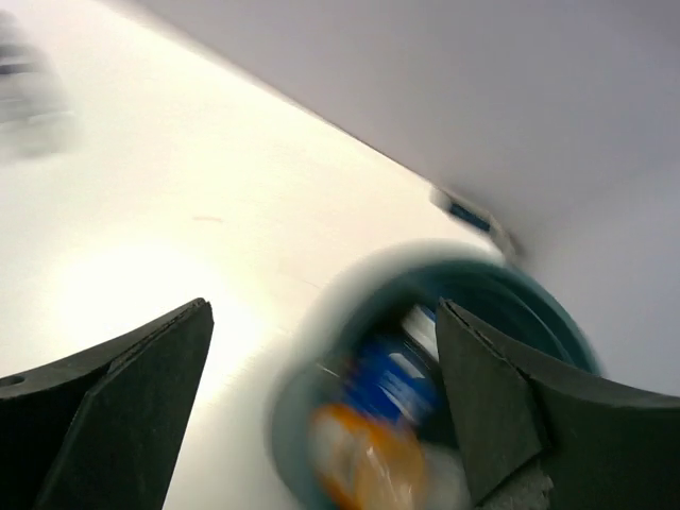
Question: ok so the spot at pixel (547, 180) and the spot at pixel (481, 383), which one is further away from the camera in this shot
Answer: The spot at pixel (547, 180)

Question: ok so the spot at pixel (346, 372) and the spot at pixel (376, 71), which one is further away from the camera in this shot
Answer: The spot at pixel (376, 71)

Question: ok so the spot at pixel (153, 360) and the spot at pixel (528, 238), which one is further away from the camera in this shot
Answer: The spot at pixel (528, 238)

